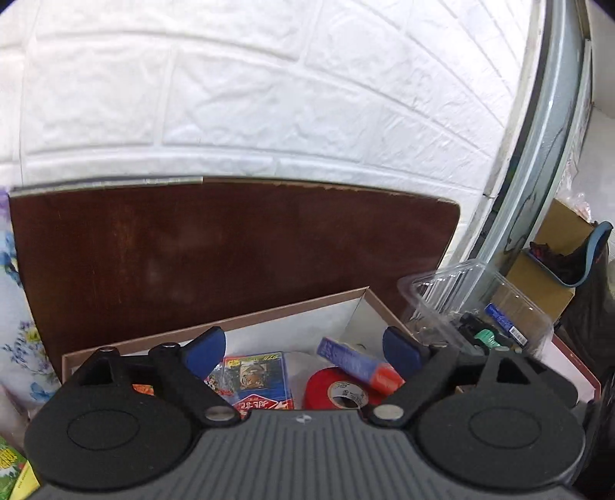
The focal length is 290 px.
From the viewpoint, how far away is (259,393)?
0.623 ft

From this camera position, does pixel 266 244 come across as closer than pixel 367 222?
Yes

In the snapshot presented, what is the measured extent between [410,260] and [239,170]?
0.233 meters

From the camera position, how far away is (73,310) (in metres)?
0.142

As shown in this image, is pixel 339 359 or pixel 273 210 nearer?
pixel 273 210

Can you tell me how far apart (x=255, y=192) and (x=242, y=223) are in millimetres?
22

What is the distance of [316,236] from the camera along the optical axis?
0.228 meters

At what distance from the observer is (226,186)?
0.165 m

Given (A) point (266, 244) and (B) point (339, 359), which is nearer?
(A) point (266, 244)

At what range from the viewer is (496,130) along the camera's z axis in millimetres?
392

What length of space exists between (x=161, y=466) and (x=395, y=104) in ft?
1.003

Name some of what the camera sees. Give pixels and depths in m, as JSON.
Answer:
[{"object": "dark brown desk", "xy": [192, 250], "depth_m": 0.175}]

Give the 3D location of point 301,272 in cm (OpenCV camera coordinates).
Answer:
(-0.2, 1.0, 24.1)

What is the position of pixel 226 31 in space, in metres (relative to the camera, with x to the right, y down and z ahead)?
(-0.048, -0.145, 0.132)

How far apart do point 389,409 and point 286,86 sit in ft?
0.670

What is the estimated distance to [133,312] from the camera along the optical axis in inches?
6.73

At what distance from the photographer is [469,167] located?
1.297 ft

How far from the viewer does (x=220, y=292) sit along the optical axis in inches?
8.06
